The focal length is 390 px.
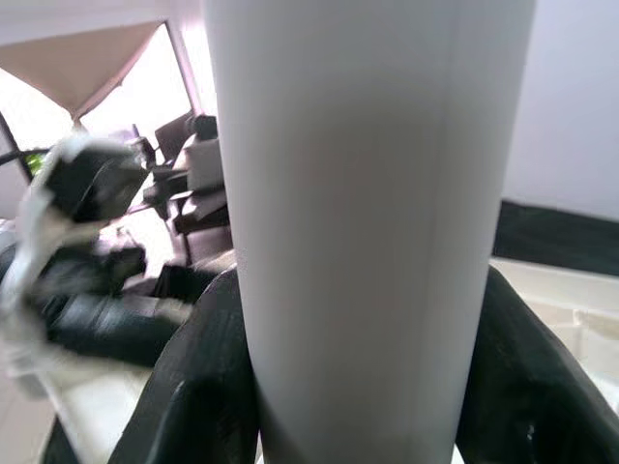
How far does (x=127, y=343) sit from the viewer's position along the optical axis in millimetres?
138

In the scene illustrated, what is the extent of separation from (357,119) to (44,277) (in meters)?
0.164

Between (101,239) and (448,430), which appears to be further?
(101,239)

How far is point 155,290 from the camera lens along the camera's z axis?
0.190 metres

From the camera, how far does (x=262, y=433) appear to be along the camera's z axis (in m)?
0.065

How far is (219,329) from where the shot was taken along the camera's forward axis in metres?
0.061

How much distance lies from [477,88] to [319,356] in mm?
43

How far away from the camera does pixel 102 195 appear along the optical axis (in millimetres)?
171

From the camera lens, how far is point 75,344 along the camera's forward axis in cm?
14.6

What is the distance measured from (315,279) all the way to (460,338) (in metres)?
0.024

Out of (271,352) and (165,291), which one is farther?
(165,291)

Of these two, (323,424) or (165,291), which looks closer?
(323,424)

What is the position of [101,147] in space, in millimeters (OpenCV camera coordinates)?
(-89, -34, 164)

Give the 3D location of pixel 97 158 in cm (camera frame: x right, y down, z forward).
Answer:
(-9.0, -3.0, 16.3)

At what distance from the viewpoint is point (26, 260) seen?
0.532 feet

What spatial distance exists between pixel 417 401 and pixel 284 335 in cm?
2.2

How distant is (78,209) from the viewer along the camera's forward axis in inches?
6.54

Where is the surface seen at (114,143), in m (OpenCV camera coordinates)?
(-0.084, -0.036, 0.166)

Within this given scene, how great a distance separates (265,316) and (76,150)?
5.86 inches

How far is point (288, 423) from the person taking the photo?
6.0 centimetres
